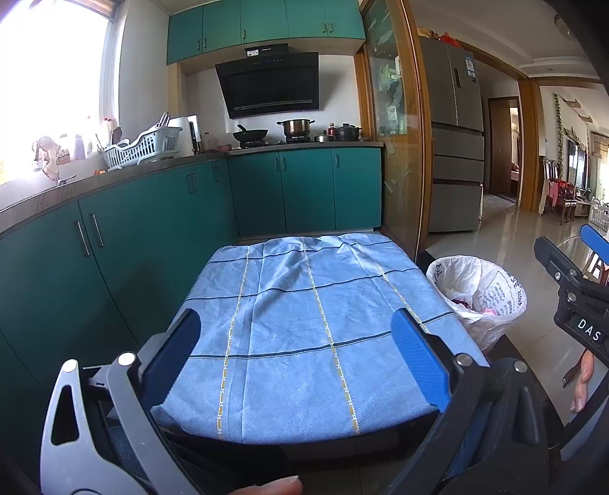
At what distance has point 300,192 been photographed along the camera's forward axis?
1828mm

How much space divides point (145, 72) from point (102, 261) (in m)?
1.629

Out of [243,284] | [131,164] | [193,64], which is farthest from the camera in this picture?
[193,64]

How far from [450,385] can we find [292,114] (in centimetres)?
236.9

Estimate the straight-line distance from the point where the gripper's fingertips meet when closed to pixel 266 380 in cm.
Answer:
19.6

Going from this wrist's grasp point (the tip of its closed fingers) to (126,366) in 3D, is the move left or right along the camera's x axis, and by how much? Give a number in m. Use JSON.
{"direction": "left", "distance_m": 0.058}

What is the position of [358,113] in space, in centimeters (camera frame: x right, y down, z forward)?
(63.4, -132.3, 201.9)

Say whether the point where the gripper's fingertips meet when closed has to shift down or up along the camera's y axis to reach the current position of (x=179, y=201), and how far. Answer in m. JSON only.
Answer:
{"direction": "up", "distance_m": 0.234}

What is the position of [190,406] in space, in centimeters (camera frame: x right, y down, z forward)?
(-13.1, 20.2, 22.1)

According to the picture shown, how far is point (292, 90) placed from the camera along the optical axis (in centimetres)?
177.2

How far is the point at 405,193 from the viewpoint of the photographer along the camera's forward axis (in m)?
1.447

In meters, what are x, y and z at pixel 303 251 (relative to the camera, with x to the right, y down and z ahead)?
(0.021, 0.015, 0.607)

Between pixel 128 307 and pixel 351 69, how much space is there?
2582mm

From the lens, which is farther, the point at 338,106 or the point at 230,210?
the point at 338,106

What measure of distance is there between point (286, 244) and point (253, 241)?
132.9 cm

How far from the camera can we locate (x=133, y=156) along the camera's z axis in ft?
2.865

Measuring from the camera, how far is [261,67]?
1.531 meters

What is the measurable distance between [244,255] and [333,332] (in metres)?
0.347

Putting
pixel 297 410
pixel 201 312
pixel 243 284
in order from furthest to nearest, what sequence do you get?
1. pixel 243 284
2. pixel 201 312
3. pixel 297 410

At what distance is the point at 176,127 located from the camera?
957 mm

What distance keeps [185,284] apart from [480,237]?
2.406 m

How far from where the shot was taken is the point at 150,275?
0.704m

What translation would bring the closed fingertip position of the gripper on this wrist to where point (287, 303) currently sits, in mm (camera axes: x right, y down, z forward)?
(-15, 71, 292)

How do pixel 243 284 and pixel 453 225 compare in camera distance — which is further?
pixel 453 225

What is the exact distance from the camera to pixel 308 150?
5.581 ft

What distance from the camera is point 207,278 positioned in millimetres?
522

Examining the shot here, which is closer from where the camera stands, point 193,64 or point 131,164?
point 131,164
